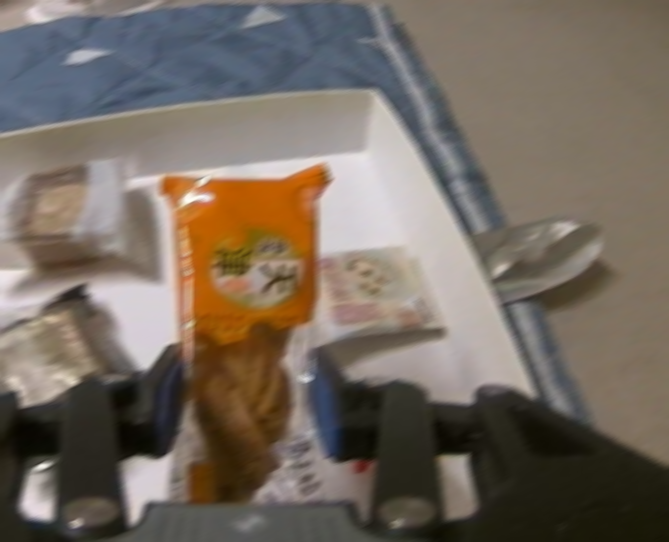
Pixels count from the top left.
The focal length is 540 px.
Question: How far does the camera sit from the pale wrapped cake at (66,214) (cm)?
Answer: The depth is 27.3 cm.

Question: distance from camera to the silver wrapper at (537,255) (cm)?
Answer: The silver wrapper at (537,255) sits about 31.7 cm away.

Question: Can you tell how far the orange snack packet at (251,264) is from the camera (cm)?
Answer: I'd estimate 14.3 cm.

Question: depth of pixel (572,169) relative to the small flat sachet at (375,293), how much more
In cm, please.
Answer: Roughly 12.4 cm.

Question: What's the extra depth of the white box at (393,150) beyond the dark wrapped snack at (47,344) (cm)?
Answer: The white box at (393,150) sits 11.3 cm further back.

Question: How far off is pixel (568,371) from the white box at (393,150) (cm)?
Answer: About 17.4 cm apart.

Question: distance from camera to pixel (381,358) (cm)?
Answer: 27.3 cm or so.

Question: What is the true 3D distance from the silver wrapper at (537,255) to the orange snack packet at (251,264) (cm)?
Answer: Roughly 22.9 cm.

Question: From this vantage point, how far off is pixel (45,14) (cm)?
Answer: It's 53.2 cm away.

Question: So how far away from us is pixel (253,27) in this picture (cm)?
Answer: Approximately 46.6 cm.

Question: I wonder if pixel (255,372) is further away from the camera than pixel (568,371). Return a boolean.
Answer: false

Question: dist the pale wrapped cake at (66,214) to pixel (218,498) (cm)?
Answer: They're about 21.2 cm apart.

